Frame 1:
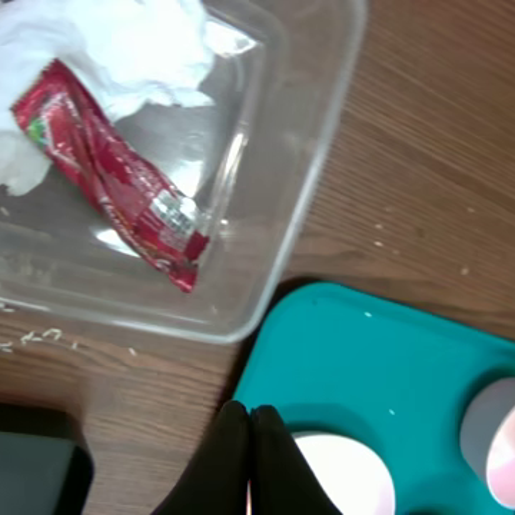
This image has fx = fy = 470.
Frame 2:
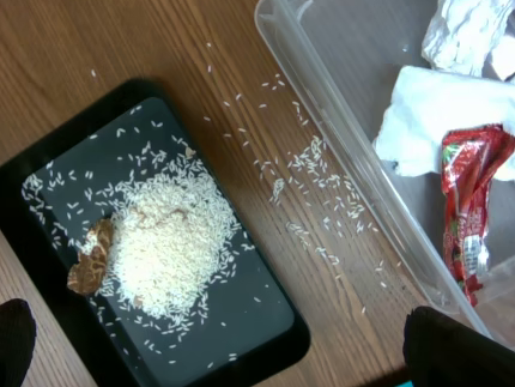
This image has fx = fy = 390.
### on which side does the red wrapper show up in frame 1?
left

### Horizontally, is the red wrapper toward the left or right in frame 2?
right

